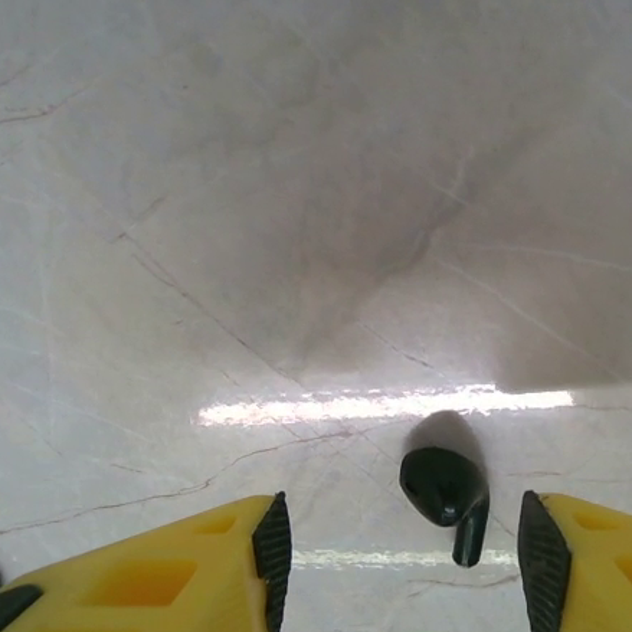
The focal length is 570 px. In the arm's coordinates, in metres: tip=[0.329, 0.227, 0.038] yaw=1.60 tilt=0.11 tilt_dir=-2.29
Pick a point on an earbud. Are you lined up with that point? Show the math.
Earbud: pixel (448, 488)
Going straight down, the gripper lands at: (412, 433)
Gap right in the picture ≈ 0.008 m
Gap up in the picture ≈ -0.007 m
Picture right, in the arm's axes = (cos(yaw), sin(yaw)) = (cos(1.60), sin(1.60)) = (-0.029, 1.000)
Picture up, in the arm's axes = (-sin(yaw), cos(yaw)) = (-1.000, -0.029)
Move = gap right × picture right + gap up × picture up = 0.008 × (-0.029, 1.000) + (-0.007) × (-1.000, -0.029) = (0.007, 0.008) m
Target = tip + move = (0.329, 0.227) + (0.007, 0.008) = (0.336, 0.235) m
Length of the move = √(0.007² + 0.008²) = 0.011 m
Lined up (within 0.02 m)? 0.011 < 0.02, so yes
